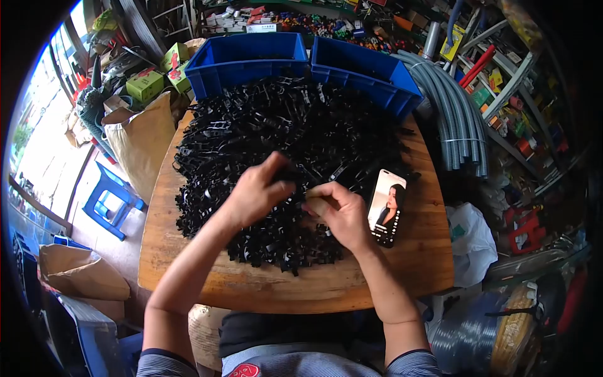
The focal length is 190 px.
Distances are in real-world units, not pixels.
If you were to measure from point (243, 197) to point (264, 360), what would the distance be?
0.233 metres

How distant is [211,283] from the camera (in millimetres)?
295

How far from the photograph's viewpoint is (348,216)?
0.258 m

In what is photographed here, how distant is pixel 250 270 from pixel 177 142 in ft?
1.180

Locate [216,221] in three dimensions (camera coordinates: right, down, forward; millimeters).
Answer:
(-112, 32, 226)

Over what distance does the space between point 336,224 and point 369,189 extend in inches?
6.72

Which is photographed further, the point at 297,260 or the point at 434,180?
the point at 434,180

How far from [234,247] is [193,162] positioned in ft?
0.658

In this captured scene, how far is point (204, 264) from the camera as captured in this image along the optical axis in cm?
22.7

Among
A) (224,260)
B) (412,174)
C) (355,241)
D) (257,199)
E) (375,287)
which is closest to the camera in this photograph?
(257,199)

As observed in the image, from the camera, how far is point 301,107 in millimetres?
405

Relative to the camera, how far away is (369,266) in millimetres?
267

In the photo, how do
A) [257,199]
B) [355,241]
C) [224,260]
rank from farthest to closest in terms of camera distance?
[224,260] → [355,241] → [257,199]

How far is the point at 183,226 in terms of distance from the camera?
32.2cm

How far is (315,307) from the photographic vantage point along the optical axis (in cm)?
30.5

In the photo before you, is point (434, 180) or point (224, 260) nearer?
point (224, 260)

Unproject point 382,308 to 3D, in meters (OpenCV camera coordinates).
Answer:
(0.140, 0.199, 0.280)

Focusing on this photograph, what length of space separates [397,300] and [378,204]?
19.6cm

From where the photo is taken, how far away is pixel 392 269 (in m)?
0.329

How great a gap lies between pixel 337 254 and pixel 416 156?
0.378 meters

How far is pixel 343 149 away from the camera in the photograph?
0.394 metres

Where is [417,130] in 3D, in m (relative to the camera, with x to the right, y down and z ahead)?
(0.378, -0.217, 0.538)
